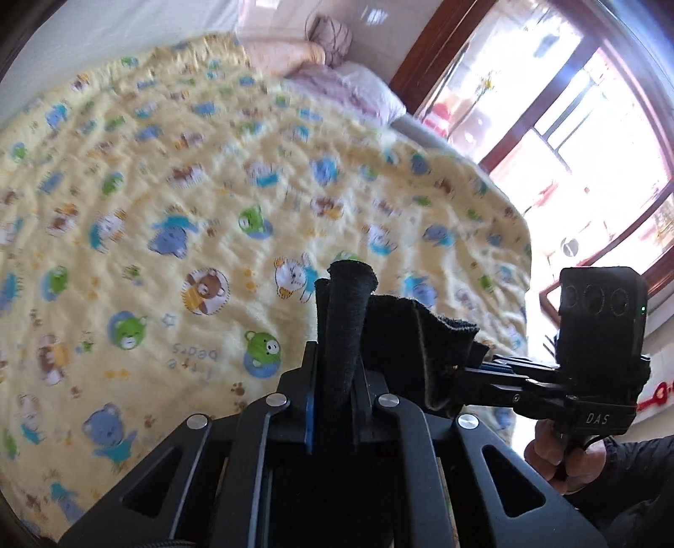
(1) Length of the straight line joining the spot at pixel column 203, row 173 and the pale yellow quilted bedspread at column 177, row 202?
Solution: About 0.04 m.
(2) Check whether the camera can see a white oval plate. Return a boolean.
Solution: False
